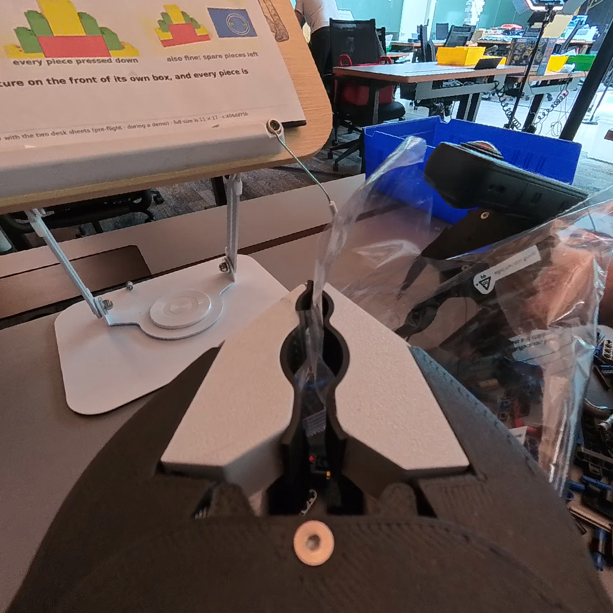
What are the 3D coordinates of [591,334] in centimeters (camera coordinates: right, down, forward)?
(15.0, 1.5, 16.3)

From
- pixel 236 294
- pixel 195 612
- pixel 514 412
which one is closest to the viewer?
pixel 195 612

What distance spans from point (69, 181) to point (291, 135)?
0.163 meters

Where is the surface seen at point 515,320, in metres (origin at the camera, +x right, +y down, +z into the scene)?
(0.111, 0.007, 0.165)

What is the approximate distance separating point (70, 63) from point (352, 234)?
31.4 centimetres

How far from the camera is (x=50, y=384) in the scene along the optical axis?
28.5 centimetres

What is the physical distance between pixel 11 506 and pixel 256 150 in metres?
0.292

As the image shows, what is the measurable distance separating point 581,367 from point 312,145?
248 mm

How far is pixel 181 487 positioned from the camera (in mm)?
60

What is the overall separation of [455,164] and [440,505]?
17.7 cm

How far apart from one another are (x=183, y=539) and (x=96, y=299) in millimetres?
336

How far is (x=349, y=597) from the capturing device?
0.138ft

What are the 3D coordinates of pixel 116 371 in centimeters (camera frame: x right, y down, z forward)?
(-16.7, 5.8, 29.0)

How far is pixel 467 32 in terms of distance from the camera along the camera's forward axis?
463.5cm

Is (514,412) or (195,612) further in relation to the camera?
(514,412)

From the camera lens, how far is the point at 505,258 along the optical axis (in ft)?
0.555

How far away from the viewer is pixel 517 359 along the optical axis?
0.538ft

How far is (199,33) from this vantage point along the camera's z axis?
0.805 ft

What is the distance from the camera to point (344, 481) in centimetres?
20.9

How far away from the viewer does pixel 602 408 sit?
0.806 feet

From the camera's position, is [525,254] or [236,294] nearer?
[525,254]

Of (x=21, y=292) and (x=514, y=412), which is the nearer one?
(x=514, y=412)

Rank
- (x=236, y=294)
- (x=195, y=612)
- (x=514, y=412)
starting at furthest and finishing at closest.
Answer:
(x=236, y=294), (x=514, y=412), (x=195, y=612)
